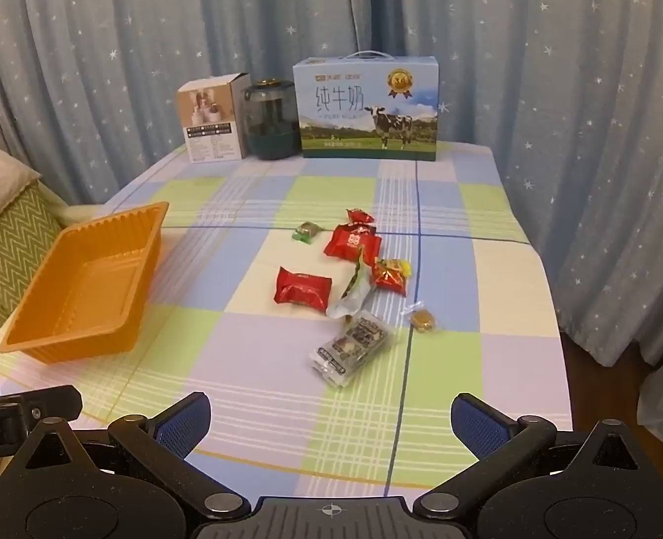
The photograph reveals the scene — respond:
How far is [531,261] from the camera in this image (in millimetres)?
457

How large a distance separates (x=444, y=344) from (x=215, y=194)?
0.503 m

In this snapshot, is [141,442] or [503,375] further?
[503,375]

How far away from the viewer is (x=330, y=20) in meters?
0.687

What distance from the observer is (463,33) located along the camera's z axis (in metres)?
0.684

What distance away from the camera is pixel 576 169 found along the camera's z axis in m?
0.833

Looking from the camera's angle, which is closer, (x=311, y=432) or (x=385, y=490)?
(x=385, y=490)

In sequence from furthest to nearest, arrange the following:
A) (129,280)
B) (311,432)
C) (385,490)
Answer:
(129,280) → (311,432) → (385,490)

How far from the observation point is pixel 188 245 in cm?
54.7

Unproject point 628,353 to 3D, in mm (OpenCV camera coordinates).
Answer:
(1229, 306, 1127)

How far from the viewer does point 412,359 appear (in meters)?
0.357

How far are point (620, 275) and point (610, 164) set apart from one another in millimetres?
377

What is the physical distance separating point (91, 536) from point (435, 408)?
31.7 centimetres

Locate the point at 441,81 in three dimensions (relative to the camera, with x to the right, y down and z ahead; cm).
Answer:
(26.1, -45.9, 78.1)

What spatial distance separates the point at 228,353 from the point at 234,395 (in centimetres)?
5.6

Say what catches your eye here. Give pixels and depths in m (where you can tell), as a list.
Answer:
- dark glass jar (270, 121)
- larger red packet (351, 243): 0.473 m
- small gold wrapped candy (423, 321): 0.381 m
- milk carton (366, 112): 0.673 m
- white box (214, 124): 0.739 m
- clear silver packet (350, 348)

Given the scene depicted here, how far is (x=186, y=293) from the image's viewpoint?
0.460m

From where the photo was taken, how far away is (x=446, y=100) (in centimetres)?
80.5
